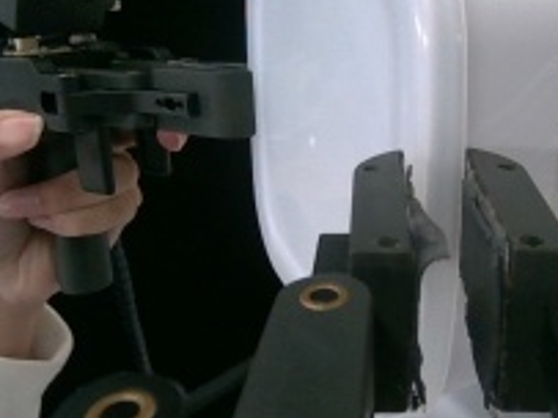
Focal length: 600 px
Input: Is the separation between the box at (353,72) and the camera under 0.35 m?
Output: Yes.
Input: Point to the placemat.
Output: I'd need a view that shows the placemat, and this one doesn't.
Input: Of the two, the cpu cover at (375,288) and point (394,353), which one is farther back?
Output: I can't spot any cpu cover.
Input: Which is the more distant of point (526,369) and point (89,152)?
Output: Farther: point (89,152)
